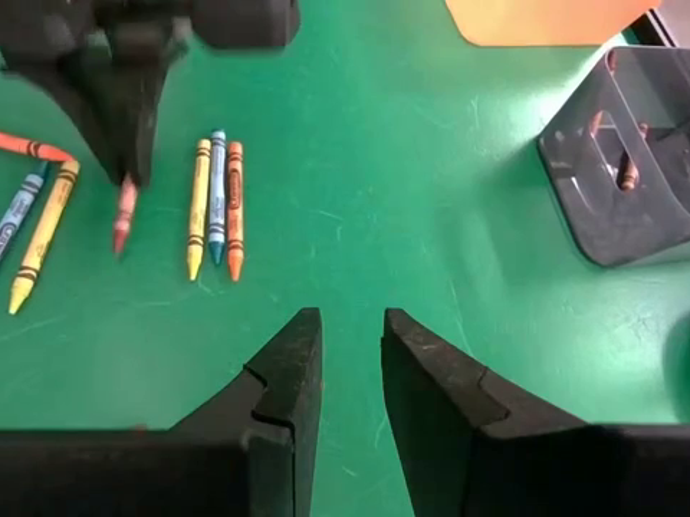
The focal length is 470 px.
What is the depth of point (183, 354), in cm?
24.6
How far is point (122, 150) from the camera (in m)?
0.239
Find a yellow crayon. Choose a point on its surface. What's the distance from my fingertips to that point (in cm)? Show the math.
Where the fingertips would meet: at (362, 334), depth ≈ 10.9 cm
Yellow crayon: at (29, 267), depth ≈ 23.8 cm
Forward = object depth − fingertip depth = 23.8 − 10.9 = 12.9 cm
Right of the fingertips ≈ -15.8 cm
Down from the fingertips ≈ -1.2 cm
Distance = √(forward² + right² + down²) = √(12.9² + (-15.8)² + (-1.2)²) = 20.4 cm
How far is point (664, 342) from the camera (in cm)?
32.3
